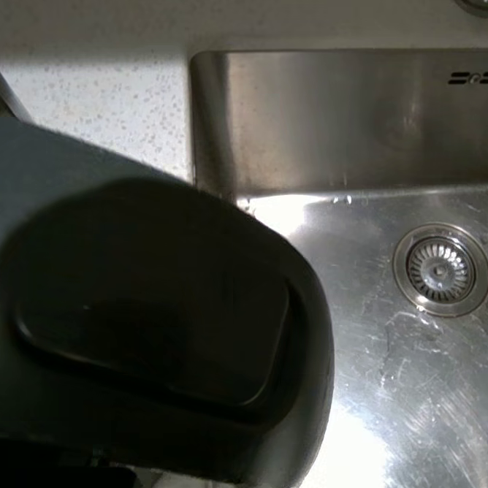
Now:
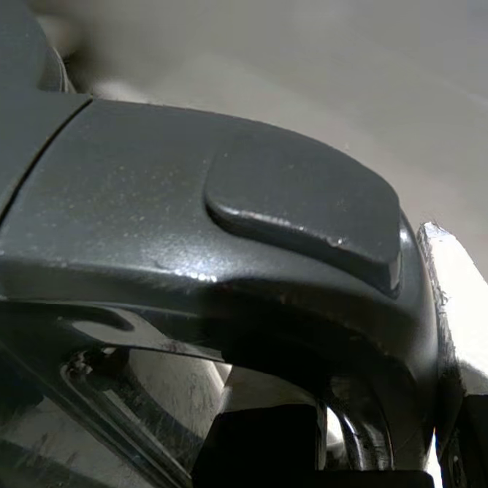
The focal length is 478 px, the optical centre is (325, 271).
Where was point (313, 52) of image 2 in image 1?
out of view
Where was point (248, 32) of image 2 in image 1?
out of view
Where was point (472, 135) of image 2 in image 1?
out of view
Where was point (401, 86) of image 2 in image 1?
out of view
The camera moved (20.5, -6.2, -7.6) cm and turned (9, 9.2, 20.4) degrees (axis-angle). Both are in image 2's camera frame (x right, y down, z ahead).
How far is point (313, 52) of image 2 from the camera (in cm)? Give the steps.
Same point in image 1: out of view, so can't triangulate
Estimated depth: about 56.6 cm
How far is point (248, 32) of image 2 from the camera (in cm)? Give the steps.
Same point in image 1: out of view, so can't triangulate
Estimated depth: about 50.6 cm
